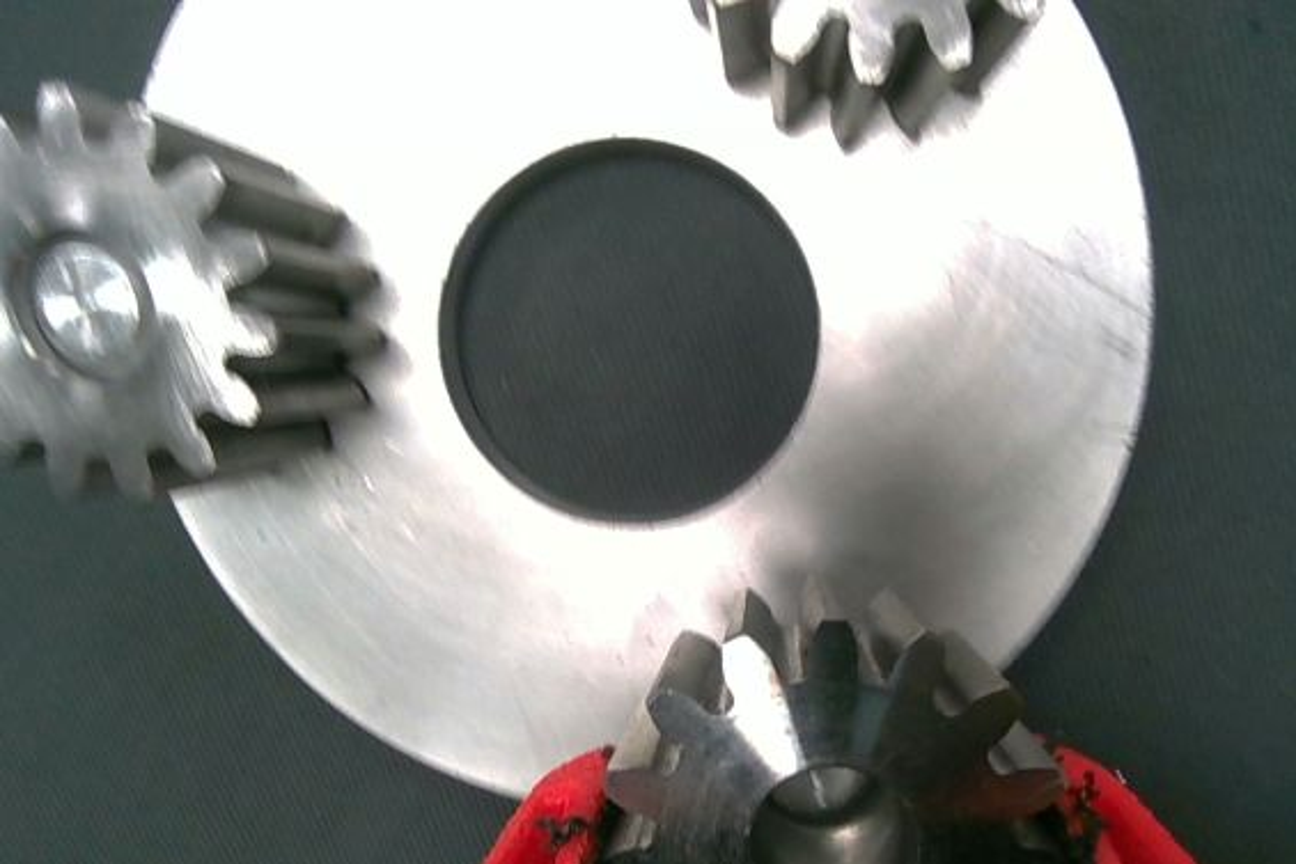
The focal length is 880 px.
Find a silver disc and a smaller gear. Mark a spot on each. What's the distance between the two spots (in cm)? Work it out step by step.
Silver disc: at (492, 629), depth ≈ 12.5 cm
Smaller gear: at (180, 338), depth ≈ 9.1 cm
Offset across the image ≈ 4.1 cm
Depth offset = 12.5 − 9.1 = 3.4 cm
Distance = √(offset across the image² + depth offset²) = √(4.1² + 3.4²) = 5.3 cm
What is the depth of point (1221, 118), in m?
0.117
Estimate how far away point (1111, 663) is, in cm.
13.3
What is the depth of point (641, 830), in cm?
8.0
